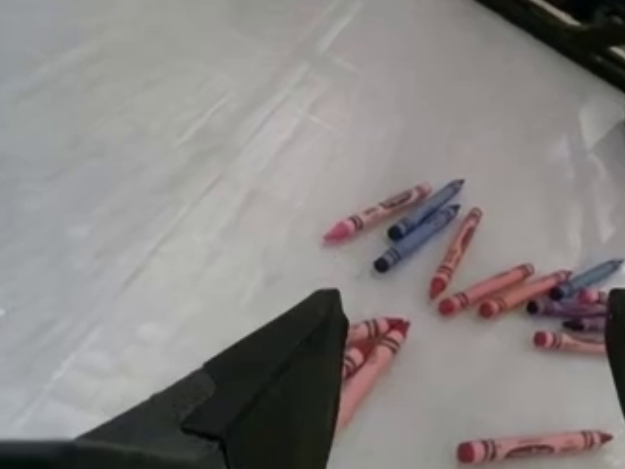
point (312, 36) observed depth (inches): 18.9
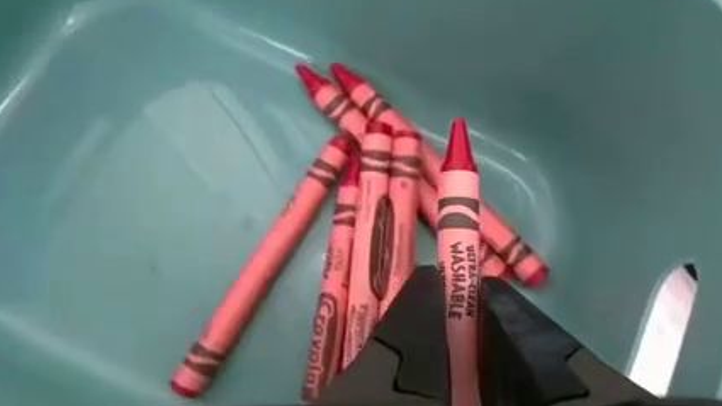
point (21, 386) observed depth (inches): 5.8
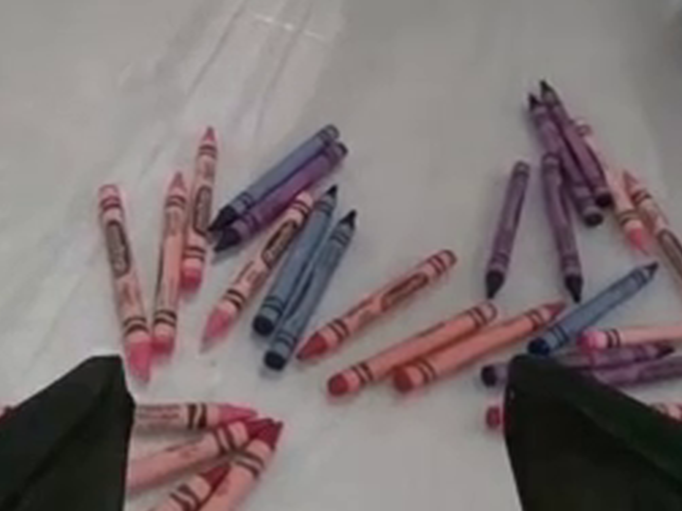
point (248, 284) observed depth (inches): 14.0
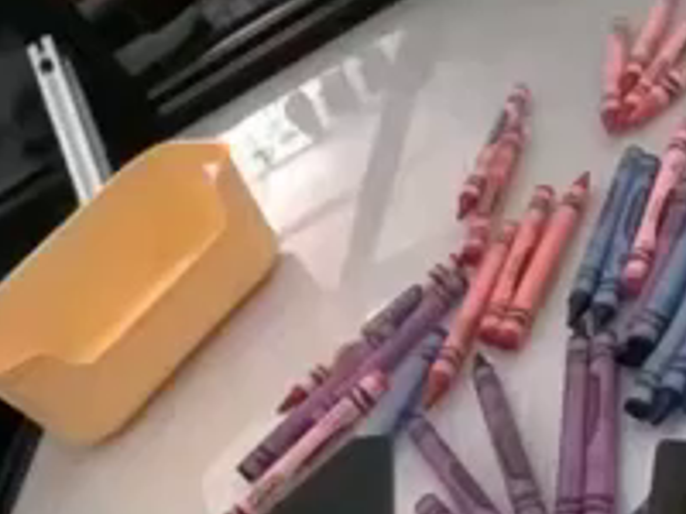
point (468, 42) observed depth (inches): 22.7
